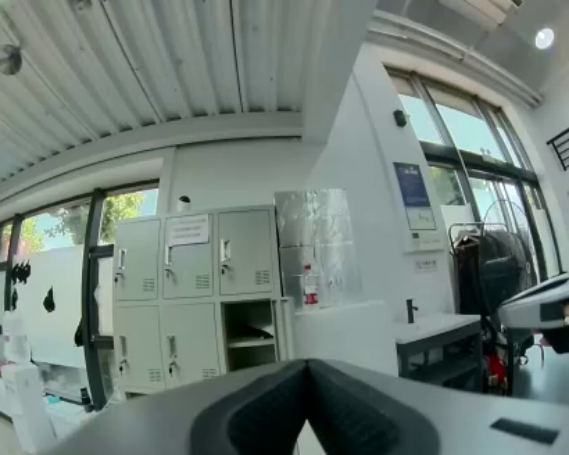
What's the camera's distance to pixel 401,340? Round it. From the lens, pixel 401,340 is about 88 centimetres away.
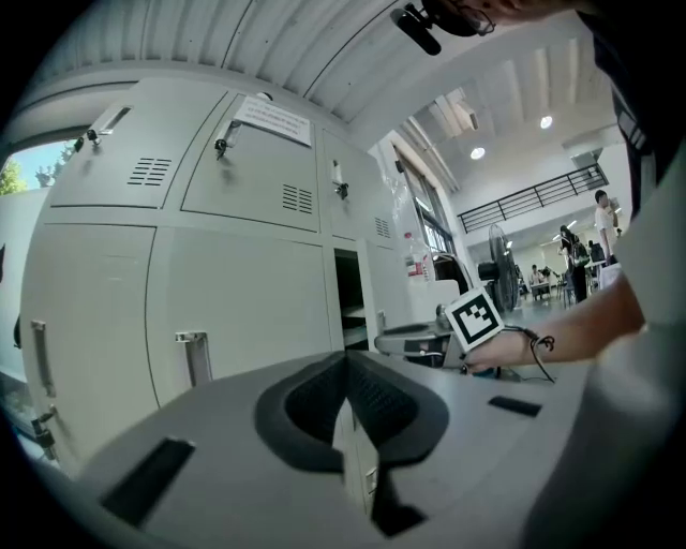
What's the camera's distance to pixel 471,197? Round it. From the lens, pixel 471,197 is about 426 centimetres away.
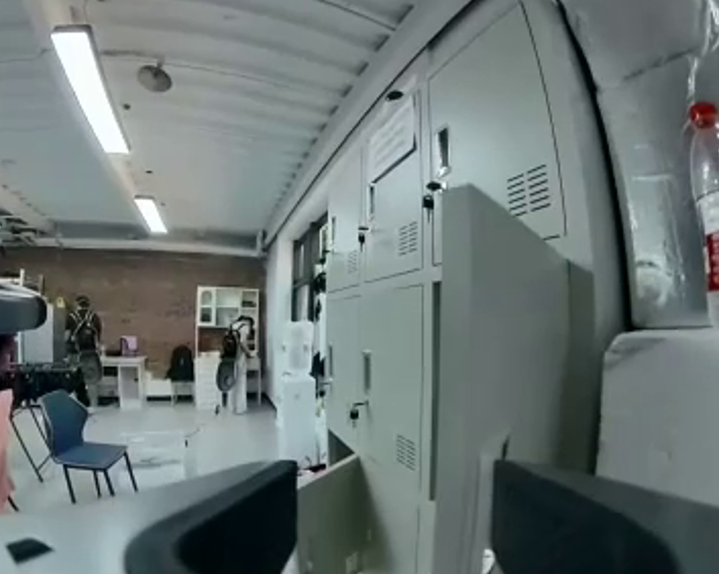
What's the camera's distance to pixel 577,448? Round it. From the lens, pixel 577,448 is about 26 centimetres away.
